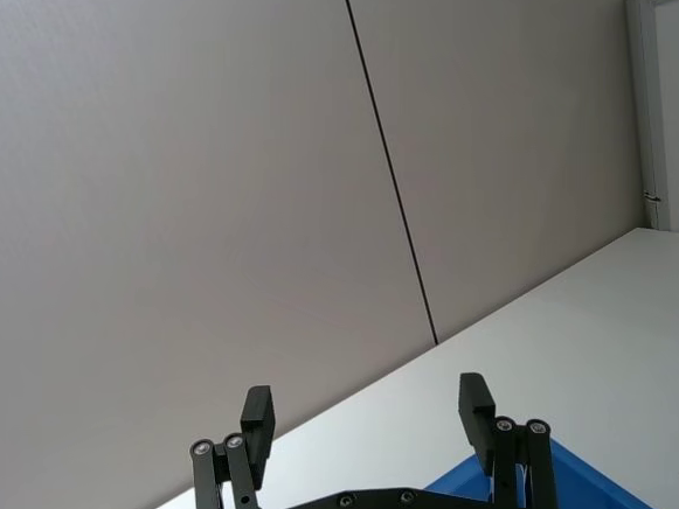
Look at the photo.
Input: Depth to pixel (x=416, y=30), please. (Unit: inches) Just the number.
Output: 20.5
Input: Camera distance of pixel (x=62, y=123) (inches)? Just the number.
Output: 15.5
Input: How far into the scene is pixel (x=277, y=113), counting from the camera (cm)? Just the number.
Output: 47.1
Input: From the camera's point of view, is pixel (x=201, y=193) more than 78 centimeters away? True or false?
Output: False
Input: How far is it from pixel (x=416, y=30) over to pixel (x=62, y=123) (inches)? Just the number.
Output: 15.0
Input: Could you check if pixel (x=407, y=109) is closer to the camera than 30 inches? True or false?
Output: True
